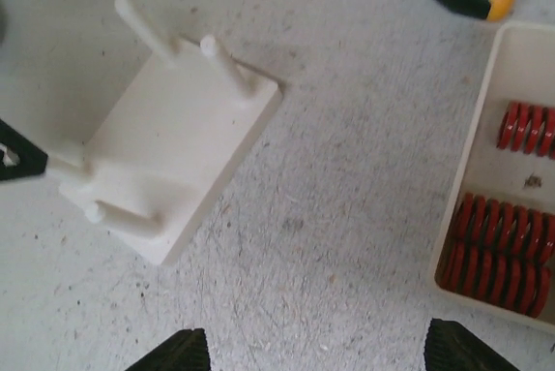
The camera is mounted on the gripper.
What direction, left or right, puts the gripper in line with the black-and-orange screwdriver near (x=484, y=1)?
Right
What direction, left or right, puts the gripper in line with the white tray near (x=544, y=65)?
Right
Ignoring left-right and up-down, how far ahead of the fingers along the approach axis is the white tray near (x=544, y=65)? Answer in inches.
5.9 inches
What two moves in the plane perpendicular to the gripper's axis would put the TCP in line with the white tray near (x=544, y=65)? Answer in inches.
Right by 5.0 inches and up by 2.1 inches
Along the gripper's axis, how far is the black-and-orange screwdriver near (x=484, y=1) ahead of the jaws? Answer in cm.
21.4 centimetres
